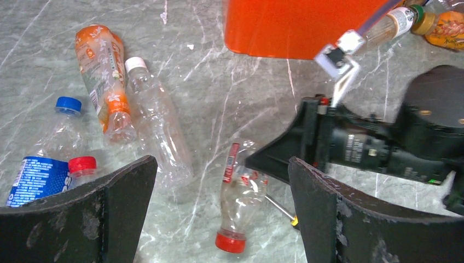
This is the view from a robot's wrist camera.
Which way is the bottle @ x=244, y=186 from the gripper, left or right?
I'm going with right.
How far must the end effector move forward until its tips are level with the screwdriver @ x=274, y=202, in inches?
Still 2.7 inches.
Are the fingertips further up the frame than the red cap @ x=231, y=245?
Yes.
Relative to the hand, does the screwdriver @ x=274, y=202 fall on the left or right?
Hmm, right.
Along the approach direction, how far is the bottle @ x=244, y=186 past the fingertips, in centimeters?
About 6.5 centimeters, forward only.
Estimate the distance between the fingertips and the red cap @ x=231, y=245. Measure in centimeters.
19.8 centimeters.
